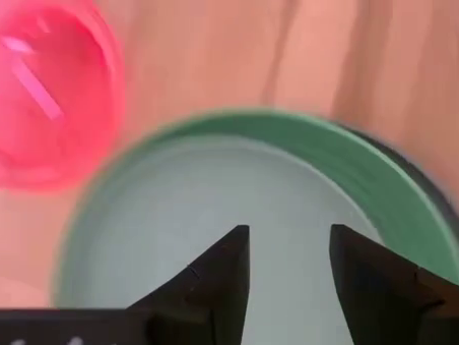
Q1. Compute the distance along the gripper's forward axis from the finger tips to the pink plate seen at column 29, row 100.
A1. About 16.4 cm, forward only.

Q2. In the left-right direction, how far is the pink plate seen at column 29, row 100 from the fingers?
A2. Approximately 18.8 cm left.

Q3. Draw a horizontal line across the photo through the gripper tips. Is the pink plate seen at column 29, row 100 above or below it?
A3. In the photo, the pink plate seen at column 29, row 100 is above the gripper tips.

